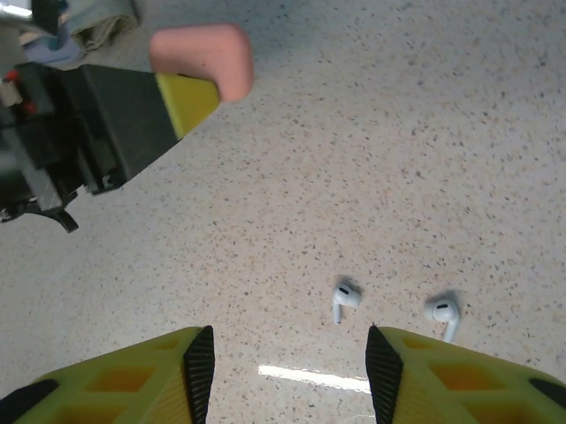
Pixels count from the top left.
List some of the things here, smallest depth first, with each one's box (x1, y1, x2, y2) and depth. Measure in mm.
white wireless earbud: [424, 299, 461, 343], 236 mm
white wireless earbud: [333, 283, 361, 324], 268 mm
folded cloth: [66, 0, 138, 51], 359 mm
folded cloth: [25, 26, 85, 66], 438 mm

